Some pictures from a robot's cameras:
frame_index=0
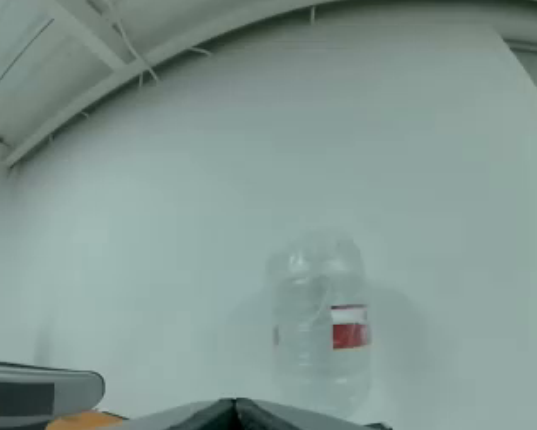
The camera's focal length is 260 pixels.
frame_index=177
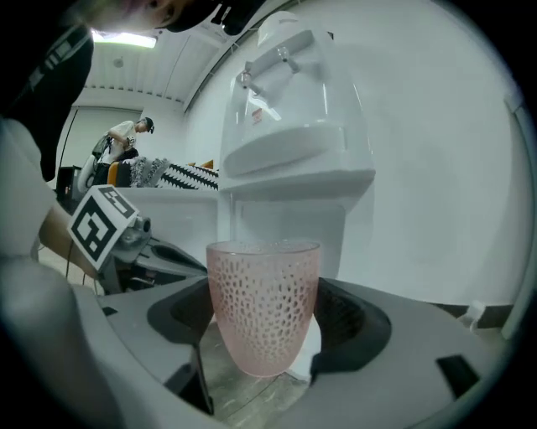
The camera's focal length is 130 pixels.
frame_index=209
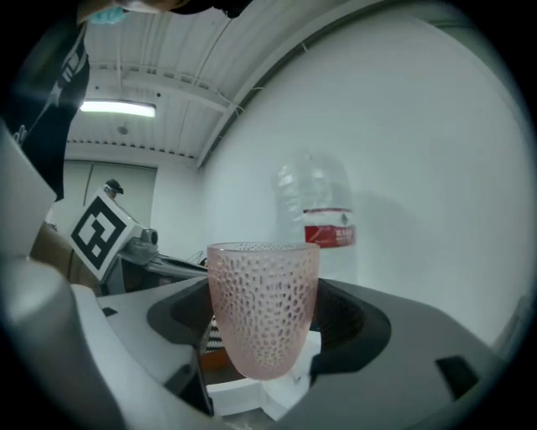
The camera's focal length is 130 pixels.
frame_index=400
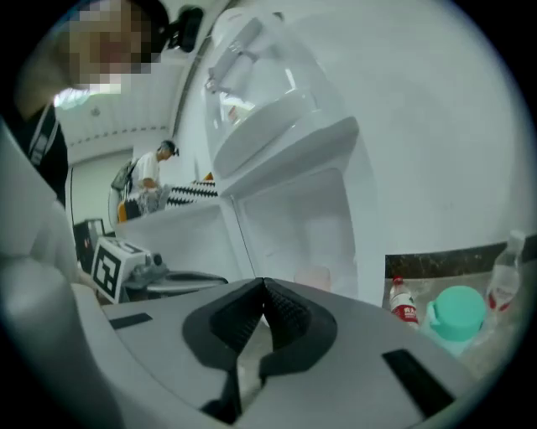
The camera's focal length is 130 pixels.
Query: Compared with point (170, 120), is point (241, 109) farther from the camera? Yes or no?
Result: No.
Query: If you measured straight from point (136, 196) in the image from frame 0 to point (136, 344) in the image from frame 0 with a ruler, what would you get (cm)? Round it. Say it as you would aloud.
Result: Seventy-three centimetres.
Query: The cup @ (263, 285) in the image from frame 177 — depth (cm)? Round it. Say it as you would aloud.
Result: Six centimetres.
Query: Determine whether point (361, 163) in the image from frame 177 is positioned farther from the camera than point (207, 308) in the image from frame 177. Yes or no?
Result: Yes.
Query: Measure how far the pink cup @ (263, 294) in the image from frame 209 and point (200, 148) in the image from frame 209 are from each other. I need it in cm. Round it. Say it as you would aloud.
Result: Three hundred seven centimetres.
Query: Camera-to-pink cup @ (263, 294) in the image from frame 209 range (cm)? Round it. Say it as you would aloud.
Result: Six centimetres.
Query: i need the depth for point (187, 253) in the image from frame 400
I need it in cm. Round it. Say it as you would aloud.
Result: Twenty-seven centimetres.
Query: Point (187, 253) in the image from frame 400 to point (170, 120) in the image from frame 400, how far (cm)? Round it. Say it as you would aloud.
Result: Three hundred thirty-five centimetres.
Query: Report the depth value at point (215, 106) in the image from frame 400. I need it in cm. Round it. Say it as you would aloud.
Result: Twenty-six centimetres.
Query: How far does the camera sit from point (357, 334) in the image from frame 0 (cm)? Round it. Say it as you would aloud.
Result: Fifty-four centimetres.
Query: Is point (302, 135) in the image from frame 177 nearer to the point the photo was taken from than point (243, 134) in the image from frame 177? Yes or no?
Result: Yes.
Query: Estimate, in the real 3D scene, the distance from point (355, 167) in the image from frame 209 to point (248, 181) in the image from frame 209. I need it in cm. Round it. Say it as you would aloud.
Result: Eighty-two centimetres.
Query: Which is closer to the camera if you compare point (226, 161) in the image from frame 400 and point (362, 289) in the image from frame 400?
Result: Point (362, 289) in the image from frame 400.
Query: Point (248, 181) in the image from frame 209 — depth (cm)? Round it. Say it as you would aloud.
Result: One hundred seven centimetres.
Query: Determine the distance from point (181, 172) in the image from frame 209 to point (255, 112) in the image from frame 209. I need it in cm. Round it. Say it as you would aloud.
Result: Two hundred fifteen centimetres.
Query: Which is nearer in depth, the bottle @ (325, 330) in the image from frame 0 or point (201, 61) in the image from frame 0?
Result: The bottle @ (325, 330) in the image from frame 0.
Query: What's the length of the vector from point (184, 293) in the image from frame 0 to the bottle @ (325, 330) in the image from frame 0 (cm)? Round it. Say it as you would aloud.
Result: Sixty-two centimetres.
